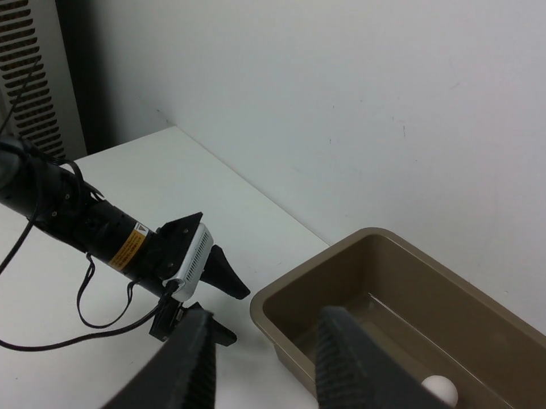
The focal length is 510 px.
- How far from the camera would you say point (177, 186) is (inches)?
- approximately 34.5 in
- Is the distance from the camera to point (230, 42) smaller than the distance from the camera to point (483, 83)?
- no
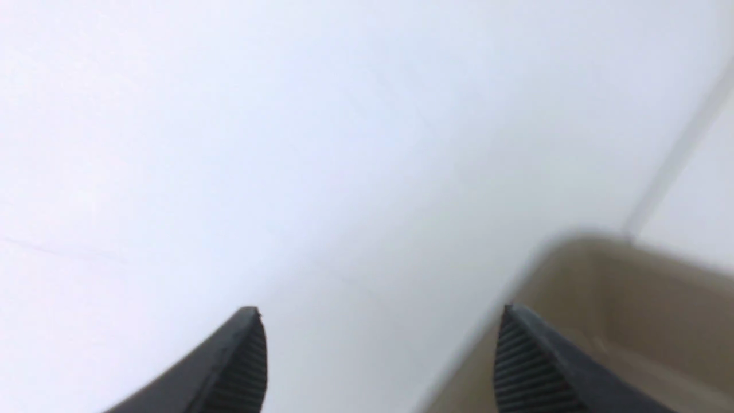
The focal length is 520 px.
- How far from the camera would you say point (388, 104) is (inches)?
- approximately 10.2 in
- Is the distance from the camera to point (305, 253) smaller than the distance from the camera to point (127, 291)?
- no
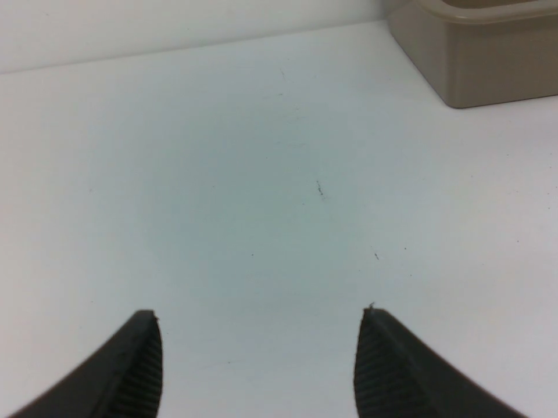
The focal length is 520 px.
- How far from the camera would you say point (6, 97) is (inches)?
- approximately 19.6 in
- Is the distance from the camera to point (70, 216) smaller than the distance from the camera to point (312, 345)?
- no
